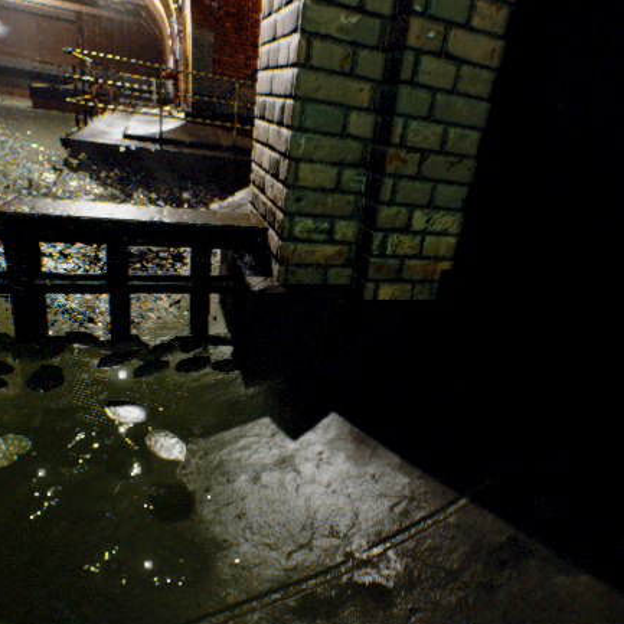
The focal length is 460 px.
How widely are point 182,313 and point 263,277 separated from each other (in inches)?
31.2

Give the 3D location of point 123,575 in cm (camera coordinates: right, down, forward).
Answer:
(-43, 61, 112)

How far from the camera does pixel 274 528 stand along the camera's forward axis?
1.21 meters

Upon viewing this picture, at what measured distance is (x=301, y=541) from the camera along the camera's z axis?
117cm

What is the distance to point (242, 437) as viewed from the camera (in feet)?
5.05

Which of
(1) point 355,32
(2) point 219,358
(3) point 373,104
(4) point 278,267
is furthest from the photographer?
(2) point 219,358

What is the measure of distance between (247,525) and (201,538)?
0.38 ft

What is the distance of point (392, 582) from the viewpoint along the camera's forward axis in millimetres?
1021

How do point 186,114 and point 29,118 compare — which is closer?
point 186,114

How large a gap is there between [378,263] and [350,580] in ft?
3.28

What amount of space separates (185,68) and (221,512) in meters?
14.3

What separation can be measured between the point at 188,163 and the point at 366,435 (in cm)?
822

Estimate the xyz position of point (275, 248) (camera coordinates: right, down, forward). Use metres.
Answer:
(-0.13, -0.24, 1.76)

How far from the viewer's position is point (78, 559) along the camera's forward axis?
45.7 inches

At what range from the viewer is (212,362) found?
1.97 m

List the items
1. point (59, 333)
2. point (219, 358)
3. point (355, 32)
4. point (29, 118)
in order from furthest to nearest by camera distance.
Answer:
point (29, 118) → point (59, 333) → point (219, 358) → point (355, 32)

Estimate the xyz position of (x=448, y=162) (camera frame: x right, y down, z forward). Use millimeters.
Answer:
(483, -523, 1562)

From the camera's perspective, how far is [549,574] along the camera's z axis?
0.92 m

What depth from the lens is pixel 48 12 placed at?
32803 mm

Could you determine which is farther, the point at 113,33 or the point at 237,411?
the point at 113,33

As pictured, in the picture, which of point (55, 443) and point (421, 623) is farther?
point (55, 443)

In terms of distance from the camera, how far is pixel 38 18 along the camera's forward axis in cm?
3680

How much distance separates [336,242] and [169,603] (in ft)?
3.95
